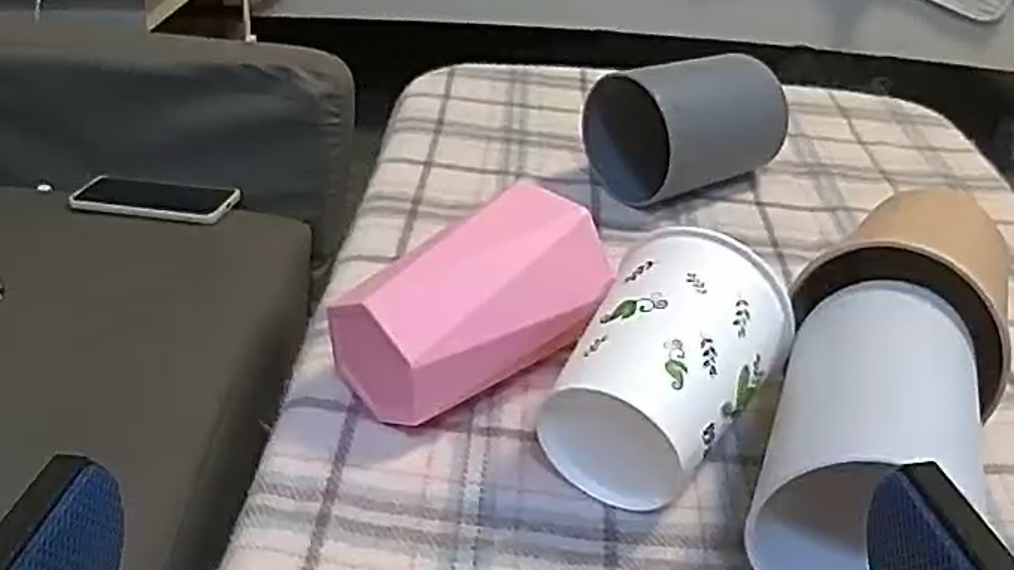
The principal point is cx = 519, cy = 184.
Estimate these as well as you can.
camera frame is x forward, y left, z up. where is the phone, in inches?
(34.1, 14.8, 0.5)
